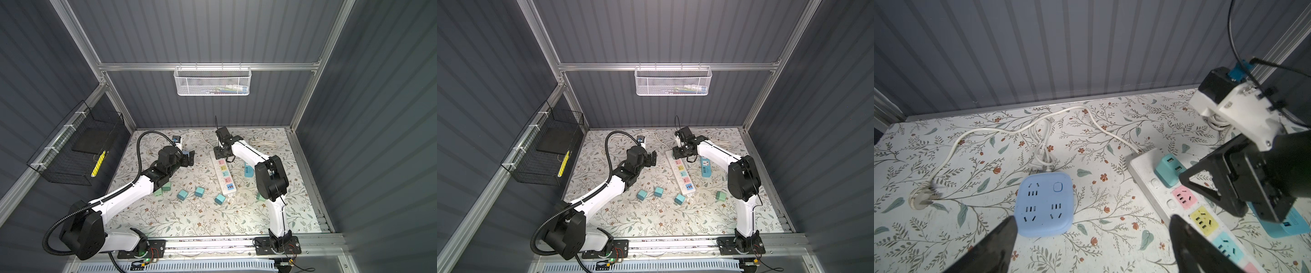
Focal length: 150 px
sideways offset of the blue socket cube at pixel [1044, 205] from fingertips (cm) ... left: 8.1
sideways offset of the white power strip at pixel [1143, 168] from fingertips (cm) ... right: 10.5
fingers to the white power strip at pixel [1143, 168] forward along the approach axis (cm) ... 18.7
